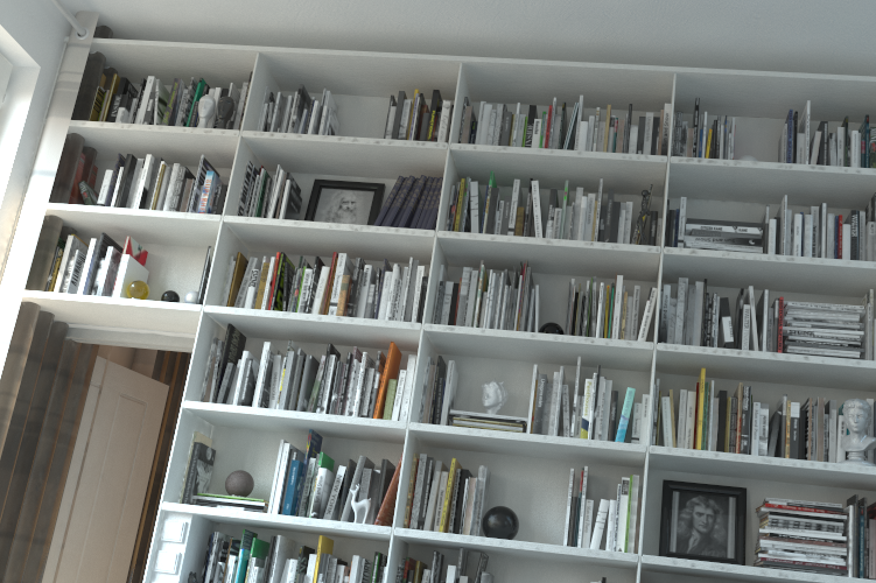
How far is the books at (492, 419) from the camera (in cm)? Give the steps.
Endpoints: (448, 417), (527, 423)
True size ≈ 29.5 cm
Size in pixels = sqrt((527 - 448)^2 + (423 - 417)^2) = 79 px
Focal length ≈ 1030 px
Depth = focal length * true size / size in pixels = 1030 * 29.5 / 79 = 384.6 cm
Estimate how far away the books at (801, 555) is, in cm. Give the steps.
Endpoints: (757, 553), (845, 559)
True size ≈ 30.6 cm
Size in pixels = sqrt((845 - 757)^2 + (559 - 553)^2) = 88 px
Depth = focal length * true size / size in pixels = 1030 * 30.6 / 88 = 358.2 cm
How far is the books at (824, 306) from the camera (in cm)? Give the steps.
Endpoints: (785, 305), (863, 308)
True size ≈ 29.1 cm
Size in pixels = sqrt((863 - 785)^2 + (308 - 305)^2) = 78 px
Depth = focal length * true size / size in pixels = 1030 * 29.1 / 78 = 384.3 cm
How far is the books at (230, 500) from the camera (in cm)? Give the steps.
Endpoints: (193, 497), (267, 503)
True size ≈ 27.6 cm
Size in pixels = sqrt((267 - 193)^2 + (503 - 497)^2) = 74 px
Depth = focal length * true size / size in pixels = 1030 * 27.6 / 74 = 384.2 cm
